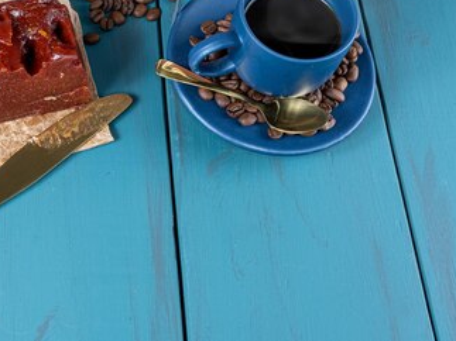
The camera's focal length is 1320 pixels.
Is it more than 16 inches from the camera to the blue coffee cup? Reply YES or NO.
YES
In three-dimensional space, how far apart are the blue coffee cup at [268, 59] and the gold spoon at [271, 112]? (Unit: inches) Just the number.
2.0
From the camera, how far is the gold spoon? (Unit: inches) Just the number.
32.6
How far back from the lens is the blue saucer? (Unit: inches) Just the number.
32.9
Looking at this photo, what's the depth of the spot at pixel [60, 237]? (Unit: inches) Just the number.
32.8
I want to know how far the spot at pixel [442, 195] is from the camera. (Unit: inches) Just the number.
33.3
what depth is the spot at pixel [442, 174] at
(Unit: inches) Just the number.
33.6
